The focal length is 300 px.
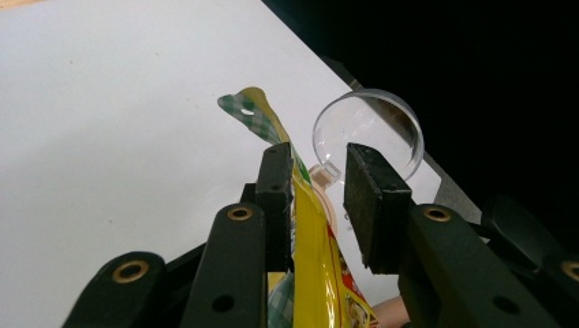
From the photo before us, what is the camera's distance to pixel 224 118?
0.345 m

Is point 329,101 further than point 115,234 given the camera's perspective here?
Yes

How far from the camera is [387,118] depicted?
205 mm

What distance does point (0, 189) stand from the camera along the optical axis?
8.84 inches

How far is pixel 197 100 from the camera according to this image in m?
0.339

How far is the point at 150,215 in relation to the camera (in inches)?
10.42

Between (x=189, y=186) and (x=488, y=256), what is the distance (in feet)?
0.888

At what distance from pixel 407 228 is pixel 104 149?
28.0 cm

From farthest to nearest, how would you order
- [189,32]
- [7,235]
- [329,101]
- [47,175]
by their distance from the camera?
[329,101] → [189,32] → [47,175] → [7,235]

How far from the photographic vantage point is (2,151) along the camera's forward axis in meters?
0.235

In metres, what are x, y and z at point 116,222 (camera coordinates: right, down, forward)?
(-0.147, 0.049, 0.250)

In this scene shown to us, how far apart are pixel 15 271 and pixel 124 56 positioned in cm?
22.4

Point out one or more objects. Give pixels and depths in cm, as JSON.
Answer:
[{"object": "bowl", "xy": [369, 123], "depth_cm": 21.6}]

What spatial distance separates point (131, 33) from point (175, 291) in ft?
1.178

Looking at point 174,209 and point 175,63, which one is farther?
point 175,63

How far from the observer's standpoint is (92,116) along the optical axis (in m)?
0.278

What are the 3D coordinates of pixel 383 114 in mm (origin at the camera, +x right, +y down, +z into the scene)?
(64, -35, 205)

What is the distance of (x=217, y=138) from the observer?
1.080ft
